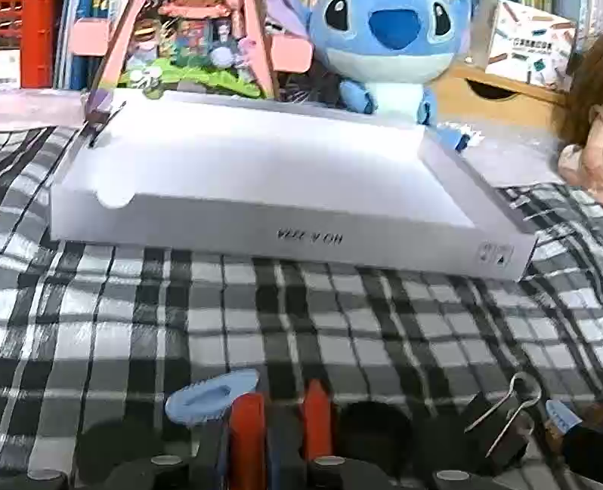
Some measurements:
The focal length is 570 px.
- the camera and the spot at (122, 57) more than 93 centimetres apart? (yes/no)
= No
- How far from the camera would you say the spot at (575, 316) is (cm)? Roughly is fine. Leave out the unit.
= 34
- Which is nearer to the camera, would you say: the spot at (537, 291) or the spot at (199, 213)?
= spot at (199, 213)
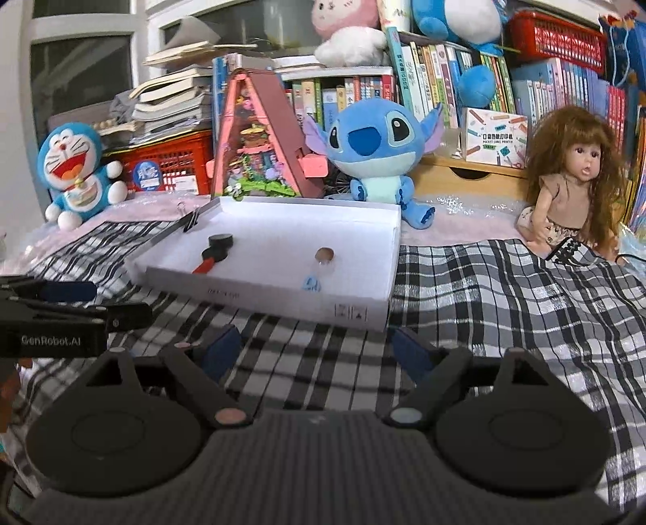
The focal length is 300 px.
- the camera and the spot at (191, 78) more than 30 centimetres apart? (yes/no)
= Yes
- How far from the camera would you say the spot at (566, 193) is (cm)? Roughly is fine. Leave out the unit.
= 33
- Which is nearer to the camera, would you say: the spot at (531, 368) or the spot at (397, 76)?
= spot at (531, 368)
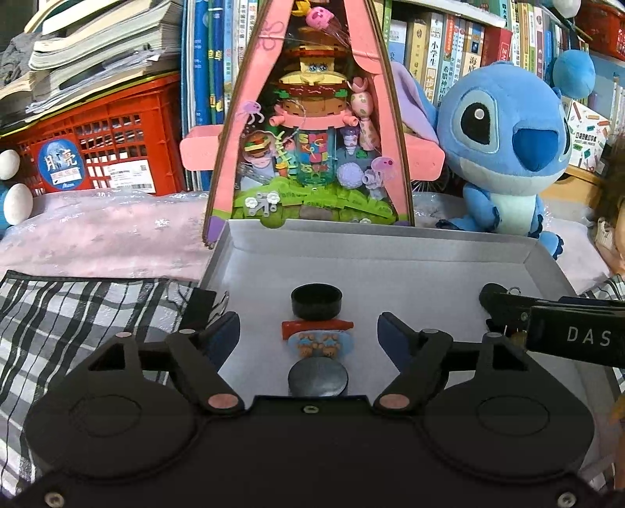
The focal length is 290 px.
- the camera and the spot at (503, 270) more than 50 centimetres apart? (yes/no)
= No
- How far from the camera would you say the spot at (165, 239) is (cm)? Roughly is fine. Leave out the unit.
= 24
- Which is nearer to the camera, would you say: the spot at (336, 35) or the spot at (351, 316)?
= spot at (336, 35)
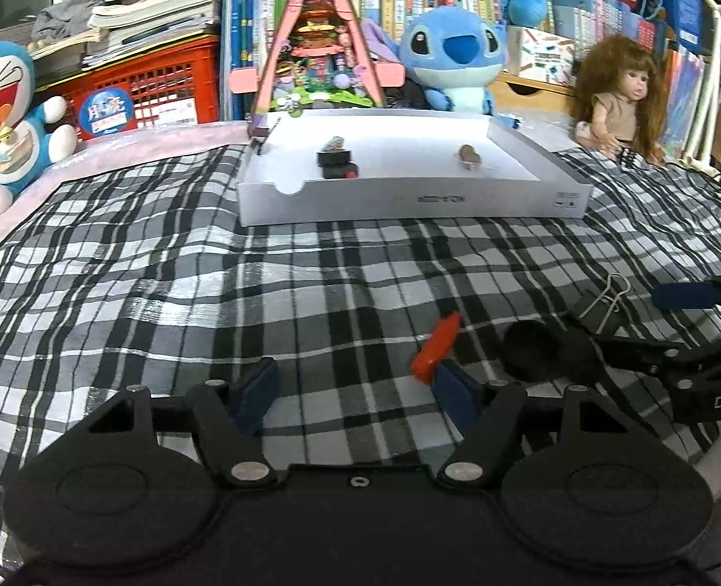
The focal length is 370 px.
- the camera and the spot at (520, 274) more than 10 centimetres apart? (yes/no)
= Yes
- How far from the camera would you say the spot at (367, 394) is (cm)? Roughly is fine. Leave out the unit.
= 16
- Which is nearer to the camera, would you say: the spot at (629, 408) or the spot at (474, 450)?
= spot at (474, 450)
